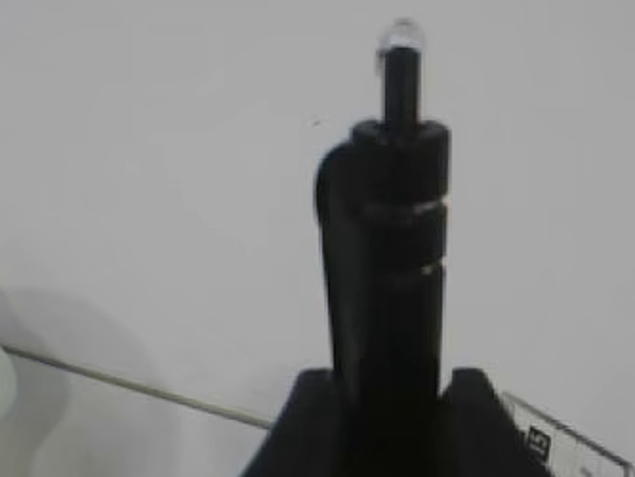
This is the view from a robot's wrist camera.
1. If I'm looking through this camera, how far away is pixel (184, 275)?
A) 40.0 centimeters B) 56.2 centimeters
A
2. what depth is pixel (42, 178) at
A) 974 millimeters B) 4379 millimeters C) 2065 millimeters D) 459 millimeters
D
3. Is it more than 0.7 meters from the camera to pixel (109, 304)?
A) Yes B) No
B
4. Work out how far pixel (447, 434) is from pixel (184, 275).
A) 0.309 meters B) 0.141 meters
A
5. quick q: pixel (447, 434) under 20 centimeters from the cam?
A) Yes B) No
A
